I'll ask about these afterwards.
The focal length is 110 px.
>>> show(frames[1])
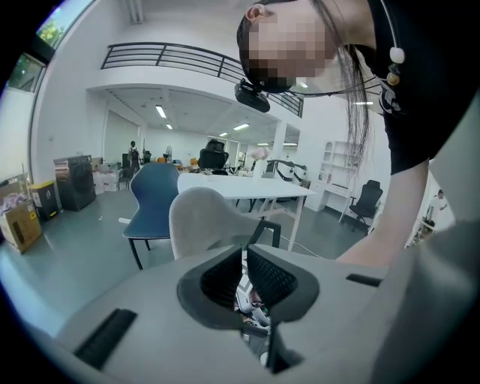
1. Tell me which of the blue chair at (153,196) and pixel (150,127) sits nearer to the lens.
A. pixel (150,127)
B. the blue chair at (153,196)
B
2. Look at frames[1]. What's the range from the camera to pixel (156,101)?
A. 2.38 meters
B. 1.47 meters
A
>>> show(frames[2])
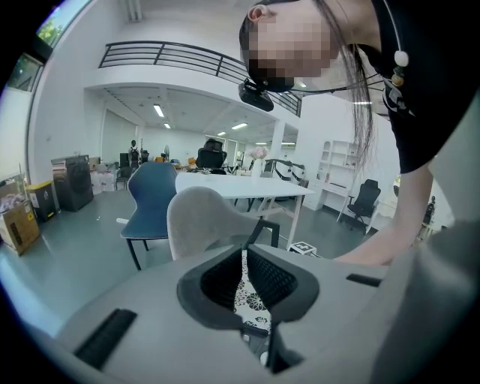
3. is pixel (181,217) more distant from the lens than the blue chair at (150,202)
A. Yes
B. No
B
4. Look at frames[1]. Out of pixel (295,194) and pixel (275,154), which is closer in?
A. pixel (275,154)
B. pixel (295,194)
B
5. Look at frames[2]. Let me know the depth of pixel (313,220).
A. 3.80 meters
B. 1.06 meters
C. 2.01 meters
C
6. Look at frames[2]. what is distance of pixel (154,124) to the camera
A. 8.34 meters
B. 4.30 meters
B
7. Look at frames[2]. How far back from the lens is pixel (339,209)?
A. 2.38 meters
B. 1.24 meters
A
